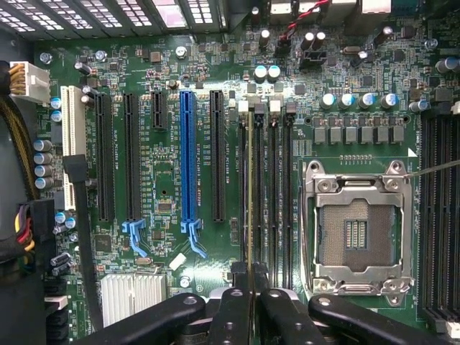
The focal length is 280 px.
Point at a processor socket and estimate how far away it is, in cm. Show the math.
Pixel: (355, 218)
Edge pixels: (356, 174), (356, 295)
Size in pixels = 295 - 174 = 121 px
Physical size ≈ 8.4 cm
Distance from the camera = focal length * physical size / size in pixels = 280 * 8.4 / 121 = 19.4 cm
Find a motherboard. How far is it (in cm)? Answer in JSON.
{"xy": [232, 149], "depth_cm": 20.1}
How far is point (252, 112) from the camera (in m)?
0.195
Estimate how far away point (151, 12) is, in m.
0.172
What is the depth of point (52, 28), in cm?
18.8
